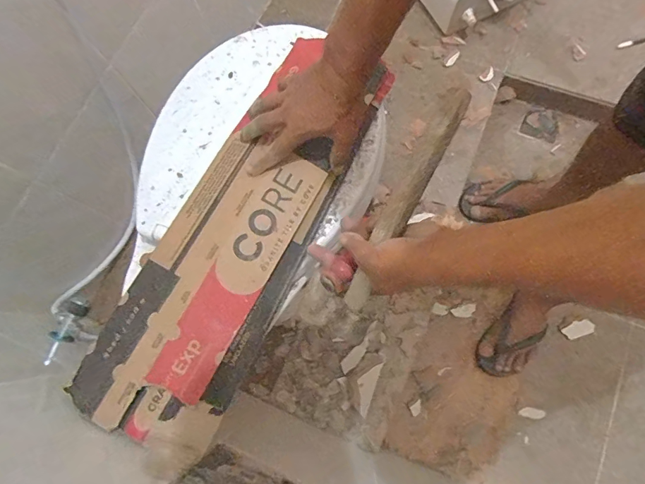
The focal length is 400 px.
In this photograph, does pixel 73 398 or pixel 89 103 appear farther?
pixel 89 103

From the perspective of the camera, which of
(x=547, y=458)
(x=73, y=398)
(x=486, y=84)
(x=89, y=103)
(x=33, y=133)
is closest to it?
(x=73, y=398)

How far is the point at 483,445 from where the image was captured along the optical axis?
3.052 feet

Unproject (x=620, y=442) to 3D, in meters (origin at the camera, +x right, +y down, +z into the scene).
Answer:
(0.689, 0.462, 0.927)

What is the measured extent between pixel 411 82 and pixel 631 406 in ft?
3.125

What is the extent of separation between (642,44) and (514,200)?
0.563 meters

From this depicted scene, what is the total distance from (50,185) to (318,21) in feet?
3.031

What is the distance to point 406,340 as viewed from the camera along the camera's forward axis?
899mm

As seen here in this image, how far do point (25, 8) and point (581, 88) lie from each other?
1.257m

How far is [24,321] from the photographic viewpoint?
0.771 meters

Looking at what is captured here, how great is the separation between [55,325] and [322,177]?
0.665 metres

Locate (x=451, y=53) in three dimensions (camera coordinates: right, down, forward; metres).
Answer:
(0.344, -0.505, 1.073)

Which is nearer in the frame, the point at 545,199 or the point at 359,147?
the point at 359,147

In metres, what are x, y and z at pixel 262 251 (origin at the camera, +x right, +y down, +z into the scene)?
(-0.078, 0.012, 0.521)

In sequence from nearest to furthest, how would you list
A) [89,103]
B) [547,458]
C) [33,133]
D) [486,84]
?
1. [33,133]
2. [89,103]
3. [547,458]
4. [486,84]

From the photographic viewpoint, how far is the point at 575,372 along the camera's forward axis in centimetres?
95.5

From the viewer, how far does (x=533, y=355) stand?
0.940m

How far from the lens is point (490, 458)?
0.924m

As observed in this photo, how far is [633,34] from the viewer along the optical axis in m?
1.079

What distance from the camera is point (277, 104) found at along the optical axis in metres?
0.528

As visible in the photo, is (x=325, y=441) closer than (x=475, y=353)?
Yes

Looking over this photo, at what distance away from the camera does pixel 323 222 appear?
0.563m

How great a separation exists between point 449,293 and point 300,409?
17.73 inches
